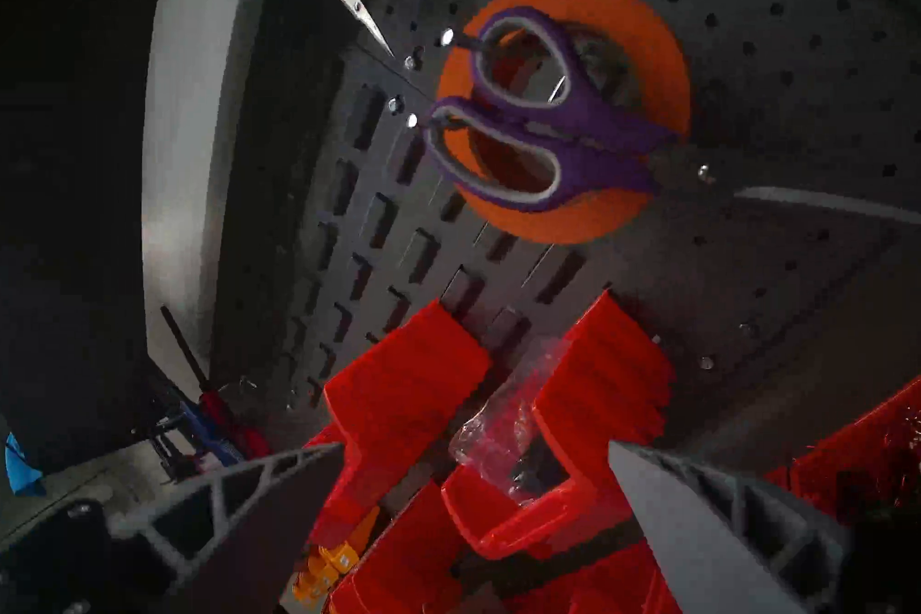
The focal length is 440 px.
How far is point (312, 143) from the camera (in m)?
0.403
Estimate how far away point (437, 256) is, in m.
0.385
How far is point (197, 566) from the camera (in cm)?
6.3
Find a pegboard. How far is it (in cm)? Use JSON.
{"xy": [824, 74], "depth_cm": 20.0}
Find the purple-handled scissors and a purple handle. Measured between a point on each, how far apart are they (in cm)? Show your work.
Purple-handled scissors: pixel (609, 149), depth ~ 16.7 cm
Purple handle: pixel (580, 112), depth ~ 16.2 cm
Difference across the image ~ 1.7 cm
Depth difference = 16.7 - 16.2 = 0.5 cm
Distance = sqrt(difference across the image**2 + depth difference**2) = sqrt(1.7**2 + 0.5**2) = 1.8 cm
